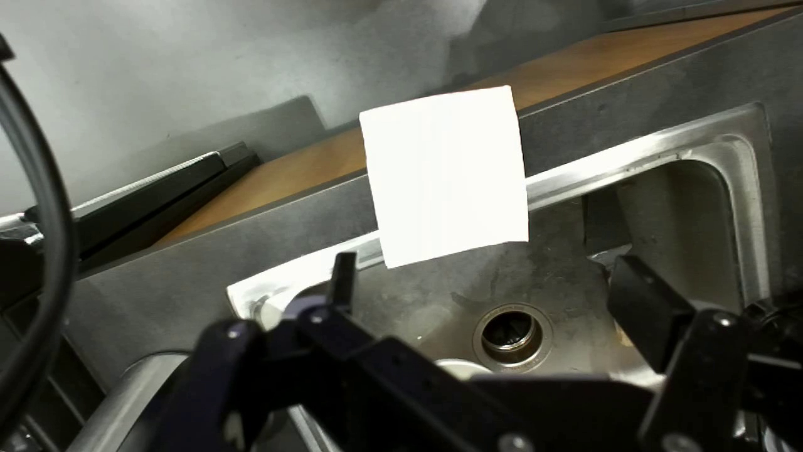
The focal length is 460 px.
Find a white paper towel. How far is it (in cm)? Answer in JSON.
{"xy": [441, 139], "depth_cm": 42.5}
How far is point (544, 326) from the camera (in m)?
0.648
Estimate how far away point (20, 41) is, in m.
1.136
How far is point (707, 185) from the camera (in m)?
0.462
